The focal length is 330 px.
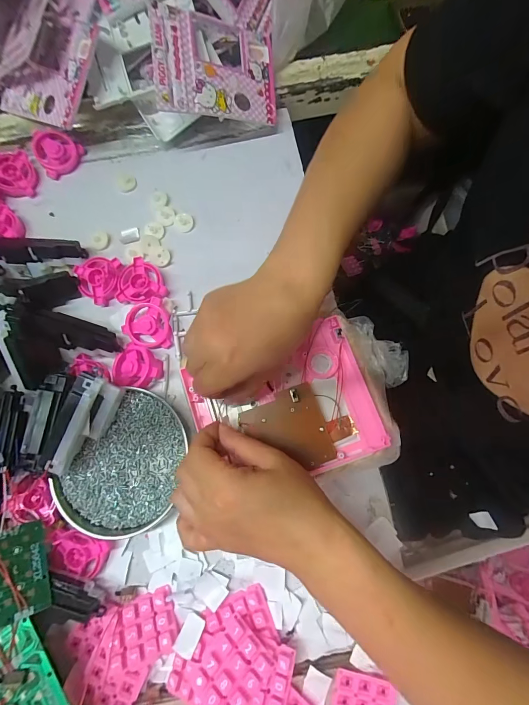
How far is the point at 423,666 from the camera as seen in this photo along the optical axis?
19.4cm

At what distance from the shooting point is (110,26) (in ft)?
1.253

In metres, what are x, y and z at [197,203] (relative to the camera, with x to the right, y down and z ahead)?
(-0.082, -0.183, 0.403)

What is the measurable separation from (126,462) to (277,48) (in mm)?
517

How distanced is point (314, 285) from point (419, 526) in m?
0.345

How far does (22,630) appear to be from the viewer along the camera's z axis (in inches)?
10.44

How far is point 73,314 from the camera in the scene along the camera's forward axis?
0.379 metres

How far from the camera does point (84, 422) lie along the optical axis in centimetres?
30.3

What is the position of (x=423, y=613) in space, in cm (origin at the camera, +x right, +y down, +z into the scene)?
(10.0, 16.4, 20.6)

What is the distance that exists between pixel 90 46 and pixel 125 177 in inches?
4.92

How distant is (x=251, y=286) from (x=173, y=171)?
26.2 centimetres

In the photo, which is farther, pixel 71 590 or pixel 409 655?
pixel 71 590

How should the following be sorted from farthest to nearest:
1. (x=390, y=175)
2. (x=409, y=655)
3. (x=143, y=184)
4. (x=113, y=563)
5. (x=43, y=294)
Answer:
(x=143, y=184), (x=43, y=294), (x=113, y=563), (x=390, y=175), (x=409, y=655)

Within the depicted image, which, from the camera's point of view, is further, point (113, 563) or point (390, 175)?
point (113, 563)

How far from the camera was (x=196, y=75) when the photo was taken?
0.359m

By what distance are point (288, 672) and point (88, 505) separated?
0.755 feet

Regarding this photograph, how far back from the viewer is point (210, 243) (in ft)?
1.307

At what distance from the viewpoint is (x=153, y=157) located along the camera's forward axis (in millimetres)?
421

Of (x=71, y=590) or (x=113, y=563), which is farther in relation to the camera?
(x=113, y=563)

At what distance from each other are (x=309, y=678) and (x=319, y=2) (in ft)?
2.428

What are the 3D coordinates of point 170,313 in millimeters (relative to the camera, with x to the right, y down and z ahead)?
(-104, -44, 364)

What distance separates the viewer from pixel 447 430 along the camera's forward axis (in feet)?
1.317

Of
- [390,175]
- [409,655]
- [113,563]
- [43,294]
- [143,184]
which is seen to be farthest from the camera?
[143,184]
